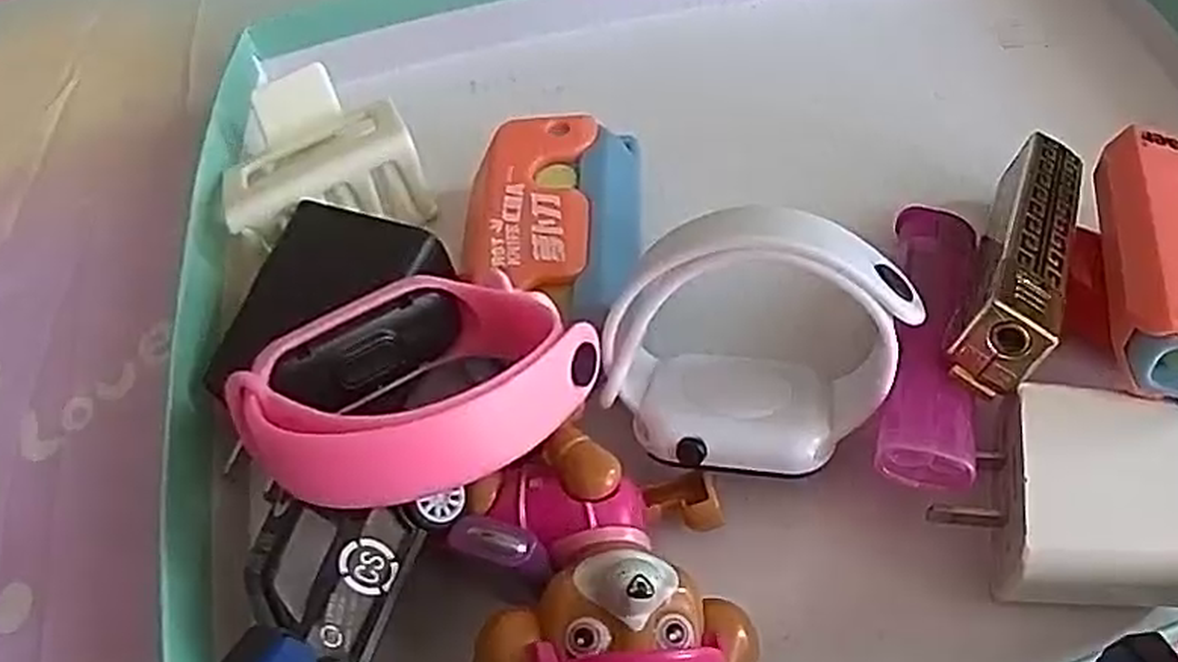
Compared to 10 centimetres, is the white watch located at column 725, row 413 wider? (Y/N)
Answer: N
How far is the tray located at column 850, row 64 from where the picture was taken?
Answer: 27 centimetres
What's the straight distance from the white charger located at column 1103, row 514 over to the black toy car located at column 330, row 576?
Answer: 14 centimetres
